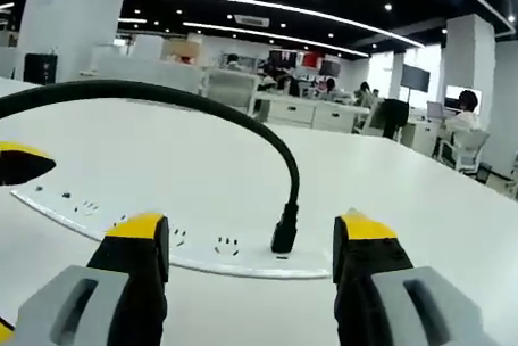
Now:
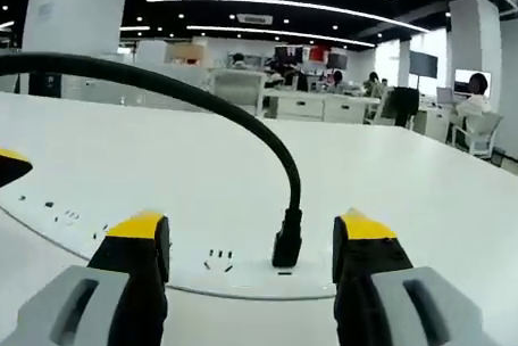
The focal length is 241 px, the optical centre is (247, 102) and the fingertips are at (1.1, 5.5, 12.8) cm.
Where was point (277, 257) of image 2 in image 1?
[276, 244]
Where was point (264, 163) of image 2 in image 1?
[263, 161]
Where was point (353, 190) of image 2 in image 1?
[343, 195]
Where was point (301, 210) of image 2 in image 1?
[297, 205]
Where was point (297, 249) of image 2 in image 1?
[292, 238]
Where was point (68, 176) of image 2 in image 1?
[82, 169]
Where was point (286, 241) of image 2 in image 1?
[284, 231]
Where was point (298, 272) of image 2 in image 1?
[293, 257]
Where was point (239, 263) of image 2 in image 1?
[243, 249]
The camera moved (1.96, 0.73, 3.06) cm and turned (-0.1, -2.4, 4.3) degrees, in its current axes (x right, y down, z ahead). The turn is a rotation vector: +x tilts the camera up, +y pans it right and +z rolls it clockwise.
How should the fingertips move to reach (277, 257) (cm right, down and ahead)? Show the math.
Same point in image 1: (276, 244)
Lens distortion: too large to triangulate
Depth by eye: about 13.8 cm
Right of the camera: about 2.0 cm
Down from the camera: about 10.5 cm
Offset = (right, down, depth) - fingertips = (2.0, 10.5, 13.8) - (1.1, 5.5, 12.8) = (0.9, 5.0, 1.0) cm
Is that point where the fingertips would close? no
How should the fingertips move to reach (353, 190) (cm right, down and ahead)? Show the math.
Same point in image 1: (343, 195)
Lens distortion: too large to triangulate
Depth by eye: about 27.2 cm
Right of the camera: about 13.5 cm
Down from the camera: about 11.3 cm
Offset = (right, down, depth) - fingertips = (13.5, 11.3, 27.2) - (1.1, 5.5, 12.8) = (12.4, 5.8, 14.4) cm
Is that point where the fingertips would close? no
